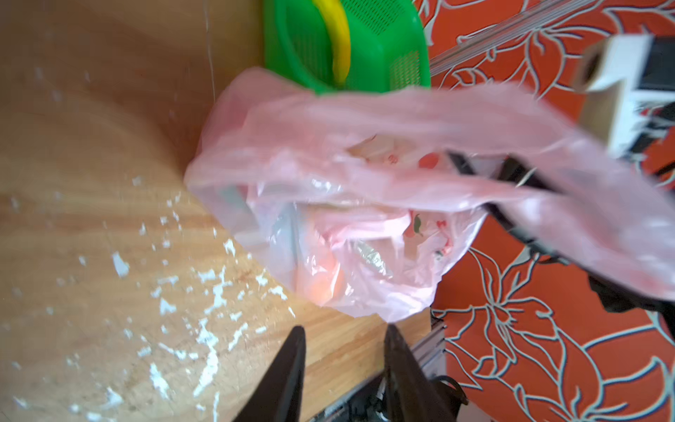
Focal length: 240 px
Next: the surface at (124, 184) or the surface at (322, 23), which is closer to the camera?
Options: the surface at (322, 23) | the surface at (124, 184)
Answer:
the surface at (124, 184)
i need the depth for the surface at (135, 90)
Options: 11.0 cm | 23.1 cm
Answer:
23.1 cm
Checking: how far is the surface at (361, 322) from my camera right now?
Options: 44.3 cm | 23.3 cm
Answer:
44.3 cm
